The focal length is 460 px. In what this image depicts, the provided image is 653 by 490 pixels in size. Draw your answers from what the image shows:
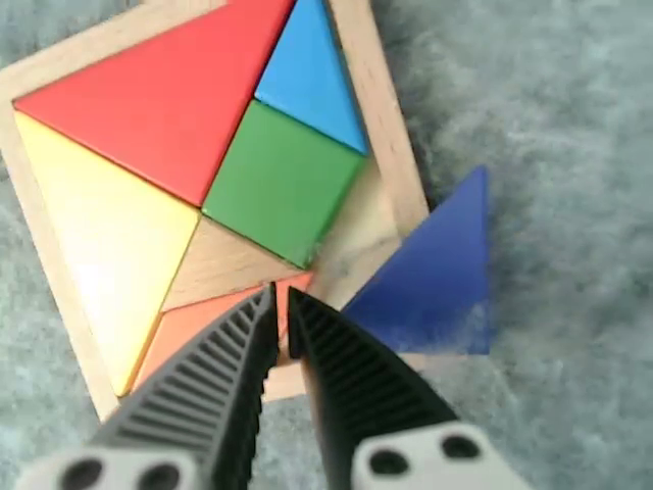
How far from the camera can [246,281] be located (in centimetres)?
13.2

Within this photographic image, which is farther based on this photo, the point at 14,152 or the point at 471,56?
the point at 14,152

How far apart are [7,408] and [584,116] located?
211 millimetres

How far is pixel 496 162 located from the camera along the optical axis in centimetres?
12.2

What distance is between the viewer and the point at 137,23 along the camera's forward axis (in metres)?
0.128

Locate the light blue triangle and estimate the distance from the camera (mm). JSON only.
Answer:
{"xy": [306, 72], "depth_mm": 122}

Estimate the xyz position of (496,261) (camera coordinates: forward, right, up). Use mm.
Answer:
(126, 47, -4)

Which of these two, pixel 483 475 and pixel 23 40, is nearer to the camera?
pixel 483 475

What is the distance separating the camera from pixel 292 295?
0.123 meters

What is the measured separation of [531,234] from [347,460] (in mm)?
80

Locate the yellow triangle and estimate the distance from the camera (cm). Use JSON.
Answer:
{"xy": [101, 246], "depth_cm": 14.0}

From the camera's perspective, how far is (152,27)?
12.7cm

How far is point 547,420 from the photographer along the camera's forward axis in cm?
13.0

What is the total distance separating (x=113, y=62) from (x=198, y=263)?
61 mm

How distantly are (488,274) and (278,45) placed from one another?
84 millimetres

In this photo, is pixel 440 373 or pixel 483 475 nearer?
pixel 483 475

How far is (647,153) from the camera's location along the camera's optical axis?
0.378 feet

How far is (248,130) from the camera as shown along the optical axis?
0.414ft

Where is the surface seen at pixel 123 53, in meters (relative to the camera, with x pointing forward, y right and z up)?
(0.130, -0.056, 0.054)
